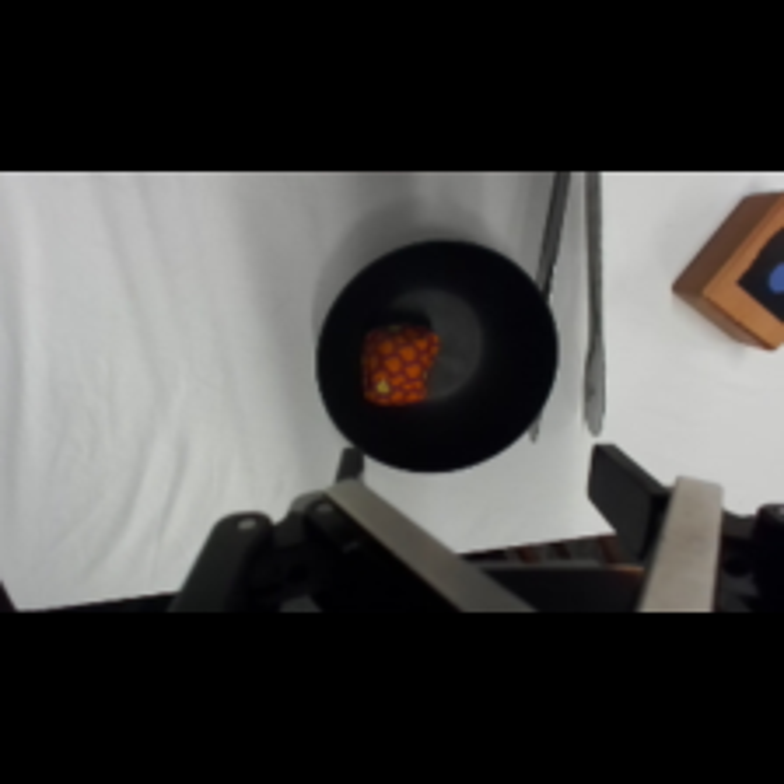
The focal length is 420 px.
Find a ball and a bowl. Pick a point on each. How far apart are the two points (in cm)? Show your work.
Ball: at (400, 365), depth: about 33.3 cm
Bowl: at (498, 358), depth: about 35.3 cm
Offset across the image: about 8.2 cm
Depth offset = 35.3 - 33.3 = 2.0 cm
Distance = sqrt(offset across the image^2 + depth offset^2) = sqrt(8.2^2 + 2.0^2) = 8.4 cm
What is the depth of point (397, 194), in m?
0.318
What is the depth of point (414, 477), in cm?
40.2
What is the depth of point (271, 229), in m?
0.321
